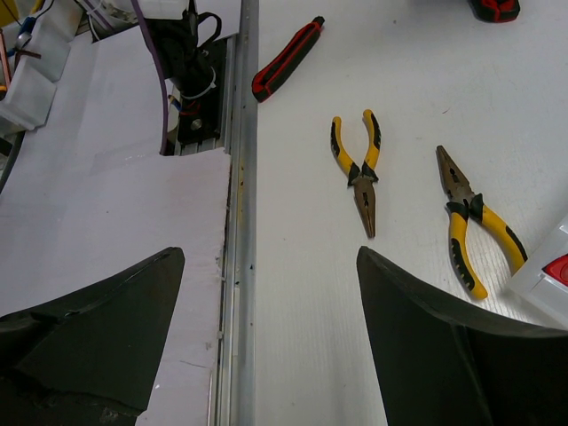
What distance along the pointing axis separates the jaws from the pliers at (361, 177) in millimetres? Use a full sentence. Only counting the approach direction, the pliers at (361, 177) is forward of the fingertip plane by 200 mm.
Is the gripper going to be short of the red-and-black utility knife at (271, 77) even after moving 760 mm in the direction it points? No.
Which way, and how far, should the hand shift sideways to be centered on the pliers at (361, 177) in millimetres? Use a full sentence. Measured left/right from the fingertips, the pliers at (361, 177) sits 92 mm right.
